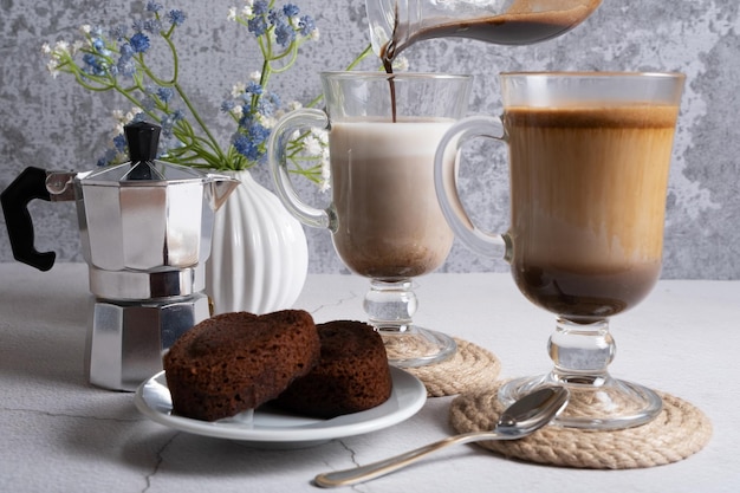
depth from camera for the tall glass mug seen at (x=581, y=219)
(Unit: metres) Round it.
Approx. 0.64 m.
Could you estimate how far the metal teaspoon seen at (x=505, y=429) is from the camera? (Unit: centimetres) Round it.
Approx. 63 cm.
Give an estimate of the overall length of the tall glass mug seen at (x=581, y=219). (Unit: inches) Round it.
Approx. 6 in.
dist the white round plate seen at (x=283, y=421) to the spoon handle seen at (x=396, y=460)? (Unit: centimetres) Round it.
Approx. 7 cm.
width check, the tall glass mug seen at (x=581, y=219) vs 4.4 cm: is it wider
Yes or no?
Yes.
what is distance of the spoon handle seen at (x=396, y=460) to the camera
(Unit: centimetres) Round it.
Approx. 59 cm.
